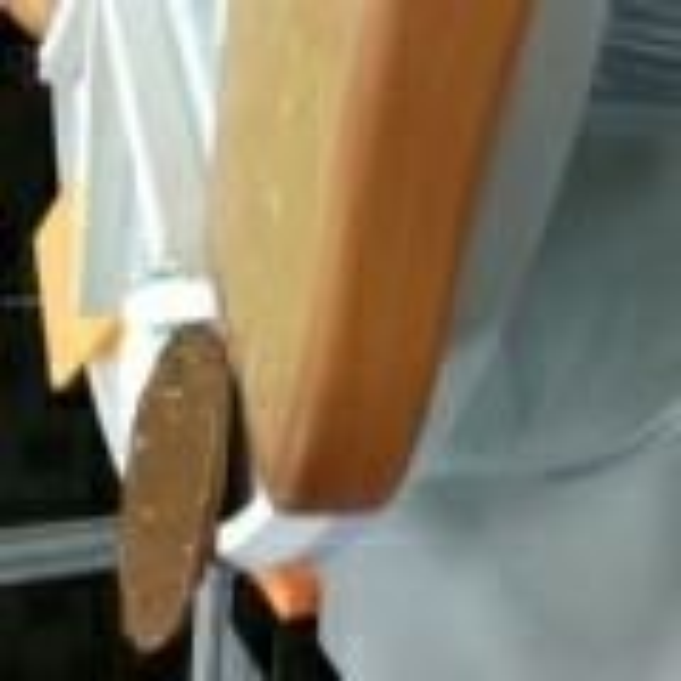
Is point (224,178) located more distant from the camera compared to point (610,598)? (Y/N) -> N
Depth to the patty @ (173,485), please. Report lengths in mm. A rough figure will do. -> 187 mm
Not the pixel distance, the real one: how far is point (235,496) from the patty @ (173,485) (mm)? A rough figure will do. -> 24 mm
Find the distance between point (610,598) and point (400,553). Report lengths in mm. A rough figure will do. -> 101 mm
